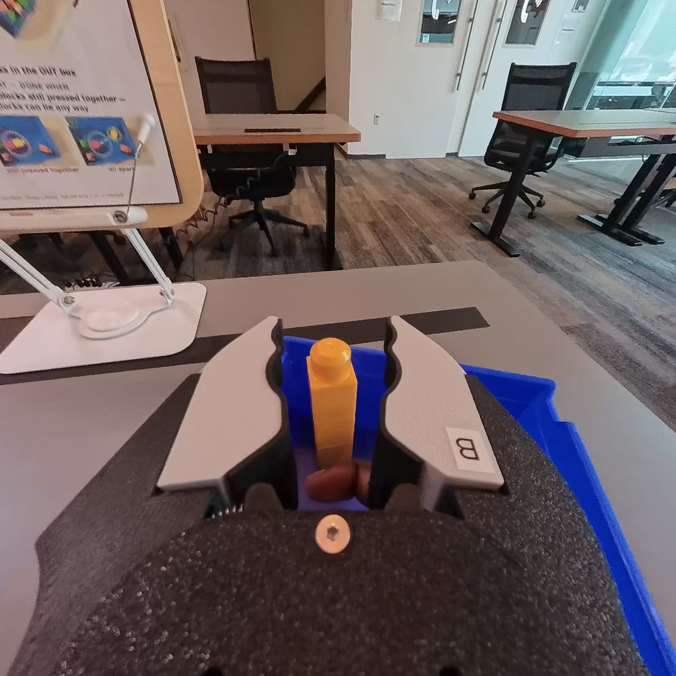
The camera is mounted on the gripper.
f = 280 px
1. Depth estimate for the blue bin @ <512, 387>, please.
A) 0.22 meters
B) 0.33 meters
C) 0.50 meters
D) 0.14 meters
A) 0.22 meters
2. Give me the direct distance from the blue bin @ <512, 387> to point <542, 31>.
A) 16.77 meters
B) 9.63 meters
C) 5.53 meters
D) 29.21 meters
C) 5.53 meters
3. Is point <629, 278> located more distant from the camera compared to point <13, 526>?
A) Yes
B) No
A) Yes
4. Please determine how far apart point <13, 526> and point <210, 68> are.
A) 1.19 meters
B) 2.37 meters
B) 2.37 meters
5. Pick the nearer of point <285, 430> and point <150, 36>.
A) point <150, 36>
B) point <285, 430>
B) point <285, 430>
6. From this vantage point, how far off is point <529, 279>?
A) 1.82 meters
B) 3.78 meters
A) 1.82 meters
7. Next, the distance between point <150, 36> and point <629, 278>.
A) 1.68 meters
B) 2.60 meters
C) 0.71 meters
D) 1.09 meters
B) 2.60 meters
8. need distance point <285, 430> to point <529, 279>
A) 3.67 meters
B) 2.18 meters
B) 2.18 meters
